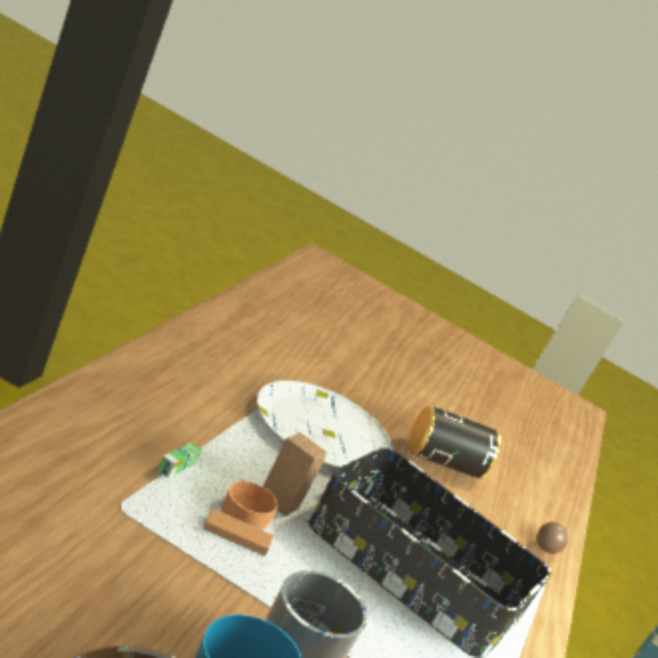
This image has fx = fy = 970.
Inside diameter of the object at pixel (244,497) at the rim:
5.2 centimetres
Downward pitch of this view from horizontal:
22 degrees
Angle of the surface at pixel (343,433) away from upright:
90 degrees
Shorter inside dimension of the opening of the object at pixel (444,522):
13.2 centimetres
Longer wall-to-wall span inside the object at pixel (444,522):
24.5 centimetres
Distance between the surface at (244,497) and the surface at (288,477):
5.4 centimetres
